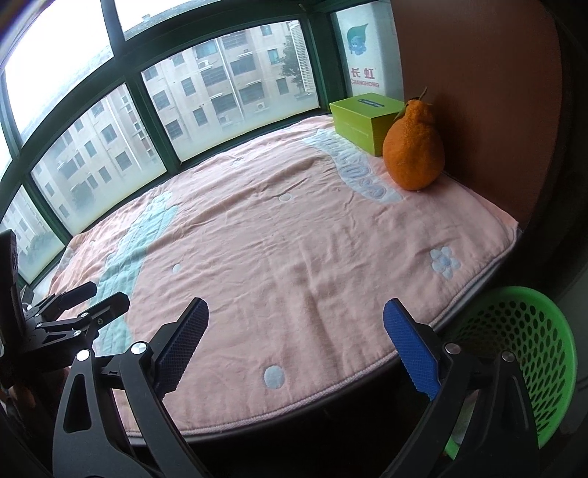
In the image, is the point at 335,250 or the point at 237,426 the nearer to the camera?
the point at 237,426

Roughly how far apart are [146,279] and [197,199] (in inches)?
9.17

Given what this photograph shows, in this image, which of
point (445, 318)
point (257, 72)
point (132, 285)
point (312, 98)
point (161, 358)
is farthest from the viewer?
point (312, 98)

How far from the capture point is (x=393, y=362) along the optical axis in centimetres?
18.1

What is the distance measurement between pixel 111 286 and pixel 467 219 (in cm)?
67.1

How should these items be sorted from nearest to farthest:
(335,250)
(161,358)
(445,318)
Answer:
(161,358) < (445,318) < (335,250)

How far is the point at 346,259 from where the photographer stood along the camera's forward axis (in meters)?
0.278

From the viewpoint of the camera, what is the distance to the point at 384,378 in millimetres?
187

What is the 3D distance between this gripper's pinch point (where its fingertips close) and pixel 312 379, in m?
0.115

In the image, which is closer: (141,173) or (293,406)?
(293,406)

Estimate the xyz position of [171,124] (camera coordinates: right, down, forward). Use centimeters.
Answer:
(-41.8, -37.8, 60.7)

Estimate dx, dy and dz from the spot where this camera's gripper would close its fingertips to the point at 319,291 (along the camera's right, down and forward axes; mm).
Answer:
(26, 25, 126)

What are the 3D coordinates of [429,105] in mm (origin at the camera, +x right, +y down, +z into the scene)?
(204, -201, 258)

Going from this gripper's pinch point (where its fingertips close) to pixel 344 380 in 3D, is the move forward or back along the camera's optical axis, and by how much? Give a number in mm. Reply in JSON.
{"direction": "forward", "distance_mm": 48}

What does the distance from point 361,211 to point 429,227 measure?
10.6 centimetres

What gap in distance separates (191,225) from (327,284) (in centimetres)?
30.3

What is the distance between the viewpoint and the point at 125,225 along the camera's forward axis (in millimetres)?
541

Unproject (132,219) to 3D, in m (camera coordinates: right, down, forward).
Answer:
(-0.491, -0.054, 0.549)

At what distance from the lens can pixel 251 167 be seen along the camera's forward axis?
542mm

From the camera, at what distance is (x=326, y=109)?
75.5 cm

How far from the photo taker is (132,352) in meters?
0.060

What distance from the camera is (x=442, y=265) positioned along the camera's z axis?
0.232 meters

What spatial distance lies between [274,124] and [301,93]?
16.0 cm

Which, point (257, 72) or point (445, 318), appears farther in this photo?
point (257, 72)

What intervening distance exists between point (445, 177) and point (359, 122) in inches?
8.53

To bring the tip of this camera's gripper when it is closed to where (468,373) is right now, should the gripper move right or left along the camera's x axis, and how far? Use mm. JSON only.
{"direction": "right", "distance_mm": 57}

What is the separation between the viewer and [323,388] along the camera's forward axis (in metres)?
0.176
